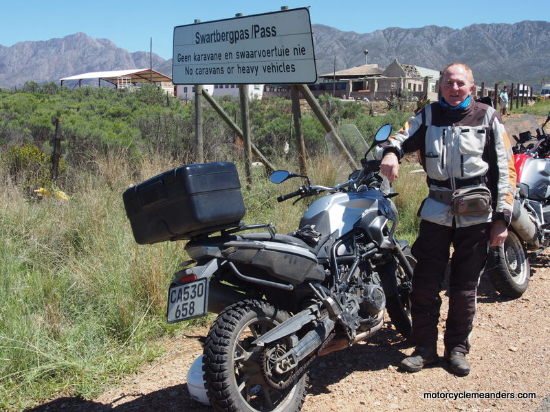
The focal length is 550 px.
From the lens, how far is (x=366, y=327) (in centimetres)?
342

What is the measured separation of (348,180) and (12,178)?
5.22 meters

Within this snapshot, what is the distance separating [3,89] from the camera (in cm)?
3822

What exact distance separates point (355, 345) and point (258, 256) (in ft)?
5.27

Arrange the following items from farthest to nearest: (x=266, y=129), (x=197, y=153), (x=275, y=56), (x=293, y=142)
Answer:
(x=266, y=129), (x=293, y=142), (x=197, y=153), (x=275, y=56)

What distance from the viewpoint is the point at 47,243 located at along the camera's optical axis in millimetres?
5230

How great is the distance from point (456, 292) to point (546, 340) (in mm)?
1001

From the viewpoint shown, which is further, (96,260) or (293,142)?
(293,142)

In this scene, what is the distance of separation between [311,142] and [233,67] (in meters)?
6.26

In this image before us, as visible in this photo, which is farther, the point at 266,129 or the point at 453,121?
the point at 266,129

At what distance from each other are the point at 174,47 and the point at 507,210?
475 cm

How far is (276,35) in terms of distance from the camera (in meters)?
5.59

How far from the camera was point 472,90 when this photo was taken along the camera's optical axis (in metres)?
3.67

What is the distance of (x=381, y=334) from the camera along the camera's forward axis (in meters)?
4.29

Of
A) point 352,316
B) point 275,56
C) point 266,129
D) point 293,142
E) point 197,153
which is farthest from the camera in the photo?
point 266,129

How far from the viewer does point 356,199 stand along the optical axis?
3615 millimetres

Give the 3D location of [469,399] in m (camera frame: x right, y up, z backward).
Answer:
(1.17, -1.16, -3.32)

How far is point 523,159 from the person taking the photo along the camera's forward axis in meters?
5.85

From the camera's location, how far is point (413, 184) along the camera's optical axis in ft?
24.9

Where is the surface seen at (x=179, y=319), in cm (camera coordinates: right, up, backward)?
(-48, -57, -274)

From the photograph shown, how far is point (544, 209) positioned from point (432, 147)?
2.92 metres

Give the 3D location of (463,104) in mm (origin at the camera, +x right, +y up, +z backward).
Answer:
(1207, 651, -3547)

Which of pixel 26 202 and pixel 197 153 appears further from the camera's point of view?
pixel 197 153
